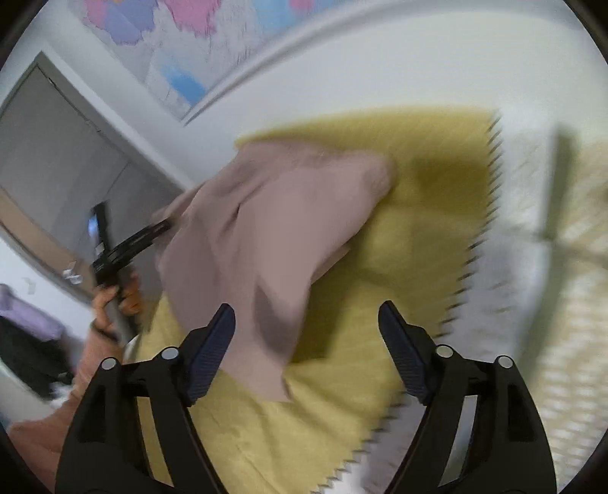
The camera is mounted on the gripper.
Comparing the surface at (253, 72) with the surface at (334, 59), the object at greater depth is the surface at (253, 72).
Along the camera's viewing axis, the surface at (391, 66) is 144 millimetres out.
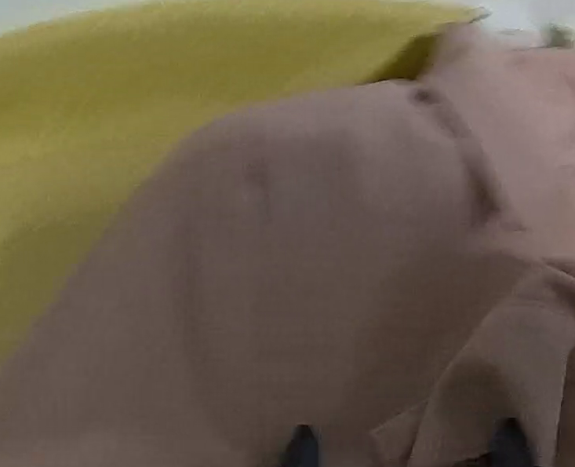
Comparing the surface at (248, 7) with the surface at (359, 195), the object at greater depth is the surface at (248, 7).
Along the camera's viewing axis, the surface at (479, 432) is 94 millimetres out.
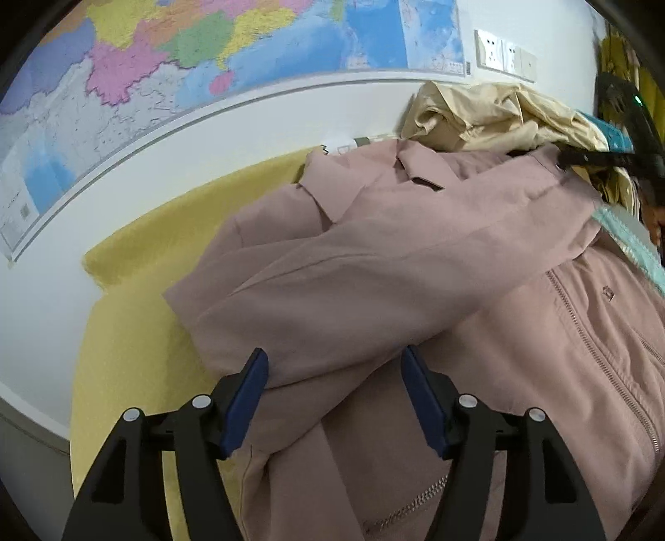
Along the camera's viewing axis, the surface at (180, 164) is 277 millimetres out.
